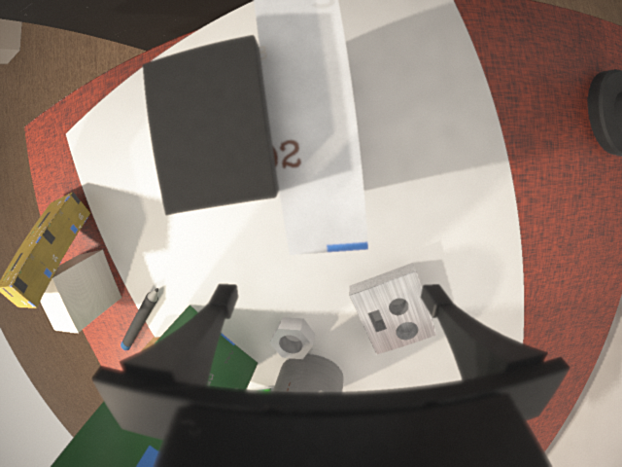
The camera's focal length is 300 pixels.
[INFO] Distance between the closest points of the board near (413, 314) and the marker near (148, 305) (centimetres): 21.3 centimeters
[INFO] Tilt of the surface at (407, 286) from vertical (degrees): 90 deg
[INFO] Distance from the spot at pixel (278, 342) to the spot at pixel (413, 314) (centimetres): 13.5 centimeters
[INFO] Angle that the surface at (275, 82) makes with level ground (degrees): 0 deg
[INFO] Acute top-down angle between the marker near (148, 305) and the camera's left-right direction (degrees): 49 deg
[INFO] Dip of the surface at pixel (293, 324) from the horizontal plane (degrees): 89 deg
